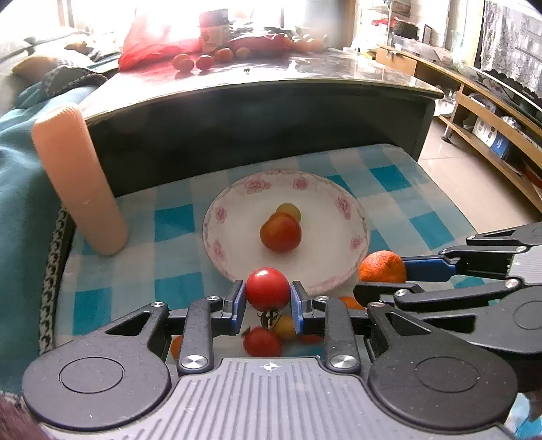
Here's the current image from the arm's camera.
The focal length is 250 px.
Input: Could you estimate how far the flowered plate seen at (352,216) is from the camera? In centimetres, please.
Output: 29.4 centimetres.
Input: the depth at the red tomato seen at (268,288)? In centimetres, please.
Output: 14.2 centimetres.
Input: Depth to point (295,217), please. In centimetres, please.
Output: 29.3 centimetres.
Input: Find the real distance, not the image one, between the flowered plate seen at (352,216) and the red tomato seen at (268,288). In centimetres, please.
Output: 18.8 centimetres.
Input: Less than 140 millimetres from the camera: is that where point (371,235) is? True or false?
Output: False.
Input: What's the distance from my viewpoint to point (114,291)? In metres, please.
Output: 0.247 metres.
